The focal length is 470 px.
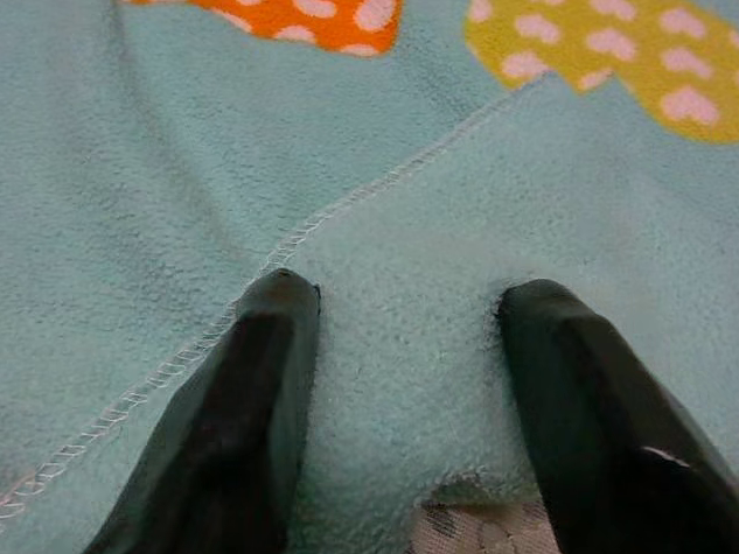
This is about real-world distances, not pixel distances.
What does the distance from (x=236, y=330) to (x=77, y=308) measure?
0.058 metres

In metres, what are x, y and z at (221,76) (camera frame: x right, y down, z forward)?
(-0.043, -0.059, 0.139)

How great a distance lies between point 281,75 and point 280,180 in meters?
0.040

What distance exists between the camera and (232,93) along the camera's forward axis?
0.135 meters

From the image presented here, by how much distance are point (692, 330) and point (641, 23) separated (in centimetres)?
12.7

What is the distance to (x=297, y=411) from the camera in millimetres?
70

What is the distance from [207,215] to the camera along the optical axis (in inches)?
4.62

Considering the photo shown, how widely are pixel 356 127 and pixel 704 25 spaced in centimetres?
14.7

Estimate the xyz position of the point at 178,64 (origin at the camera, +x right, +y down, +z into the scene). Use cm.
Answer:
(-5.6, -6.2, 14.0)

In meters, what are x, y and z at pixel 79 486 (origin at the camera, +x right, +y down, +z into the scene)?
(-0.053, 0.039, 0.088)

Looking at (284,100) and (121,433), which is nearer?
(121,433)

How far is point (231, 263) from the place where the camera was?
0.112 metres

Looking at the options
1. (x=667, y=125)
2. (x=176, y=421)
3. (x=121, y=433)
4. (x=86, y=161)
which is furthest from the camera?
(x=667, y=125)

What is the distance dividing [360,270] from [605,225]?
0.066m

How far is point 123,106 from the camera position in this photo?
5.05 inches

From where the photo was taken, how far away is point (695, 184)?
0.449 ft

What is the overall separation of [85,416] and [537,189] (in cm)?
11.5

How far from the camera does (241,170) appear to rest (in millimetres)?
124

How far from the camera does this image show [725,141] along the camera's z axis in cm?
14.5

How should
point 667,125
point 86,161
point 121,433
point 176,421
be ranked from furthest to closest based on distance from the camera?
1. point 667,125
2. point 86,161
3. point 121,433
4. point 176,421

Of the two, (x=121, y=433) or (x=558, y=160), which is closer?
(x=121, y=433)

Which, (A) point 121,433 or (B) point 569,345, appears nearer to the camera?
(B) point 569,345

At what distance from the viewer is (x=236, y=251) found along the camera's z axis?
0.371ft
